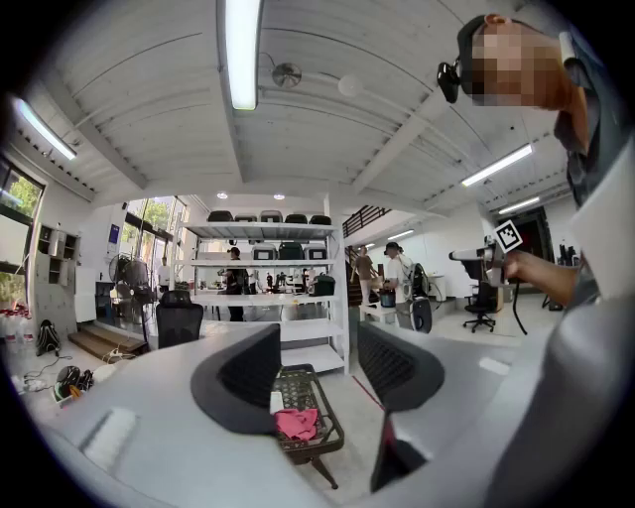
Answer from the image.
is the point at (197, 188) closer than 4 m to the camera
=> Yes.
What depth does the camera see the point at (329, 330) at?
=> 1.67 m.
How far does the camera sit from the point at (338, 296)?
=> 1.72 m.
